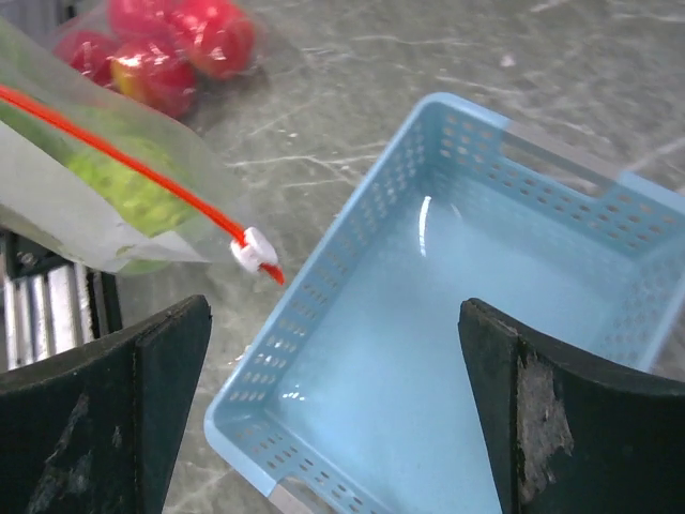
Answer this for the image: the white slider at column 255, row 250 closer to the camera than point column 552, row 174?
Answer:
yep
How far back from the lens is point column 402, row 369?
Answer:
It's 33.8cm away.
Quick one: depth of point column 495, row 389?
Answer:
It's 11.3cm away.
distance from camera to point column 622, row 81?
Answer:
It's roughly 38.0cm from the lens.
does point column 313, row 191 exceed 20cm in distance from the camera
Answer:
yep
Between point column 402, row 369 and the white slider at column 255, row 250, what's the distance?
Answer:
My estimate is 22.8cm.
